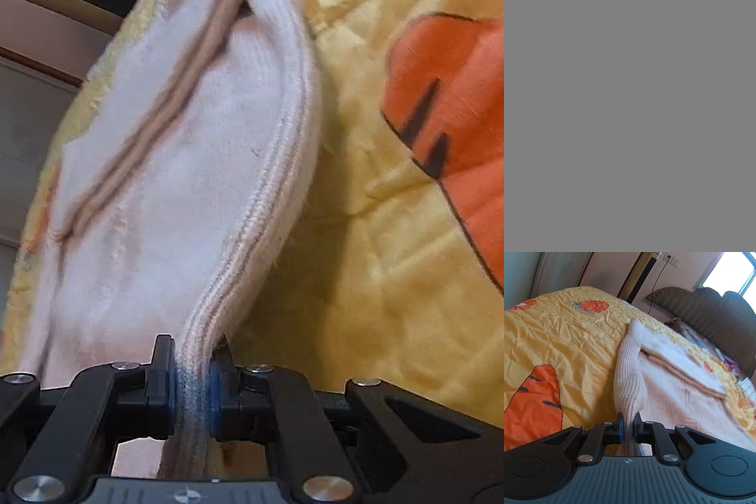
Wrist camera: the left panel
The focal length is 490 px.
Input: Which of the spot at pixel (230, 280) and the sweater near (192, 156) is the camera farther from?
Output: The sweater near (192, 156)
Input: Looking at this photo, what's the depth of the spot at pixel (34, 11)?
Output: 145.9 centimetres
Input: Is the spot at pixel (84, 393) or is the spot at pixel (337, 384) the farther one from the camera?
Output: The spot at pixel (337, 384)
Input: What distance is the spot at pixel (146, 225) from the camera at?
Output: 35.8 centimetres
Input: Camera-wise, the spot at pixel (159, 236) or the spot at pixel (60, 136), which is closer?
Output: The spot at pixel (159, 236)
